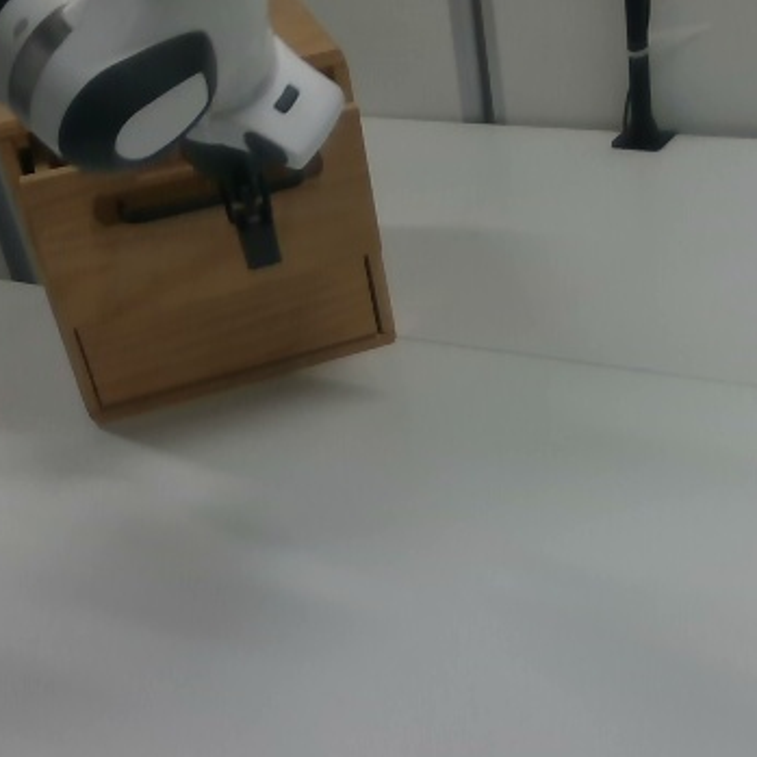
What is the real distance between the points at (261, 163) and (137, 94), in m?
0.20
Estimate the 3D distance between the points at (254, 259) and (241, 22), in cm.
23.5
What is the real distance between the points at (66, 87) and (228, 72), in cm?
12.1
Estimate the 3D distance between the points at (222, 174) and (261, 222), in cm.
4.4
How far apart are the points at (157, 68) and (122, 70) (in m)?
0.02
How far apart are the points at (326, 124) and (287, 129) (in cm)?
2.9
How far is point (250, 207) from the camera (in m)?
0.98
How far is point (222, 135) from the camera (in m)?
0.90
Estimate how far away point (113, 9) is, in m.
0.76
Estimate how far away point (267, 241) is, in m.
0.99
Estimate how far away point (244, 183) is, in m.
0.97
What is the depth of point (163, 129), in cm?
81.0
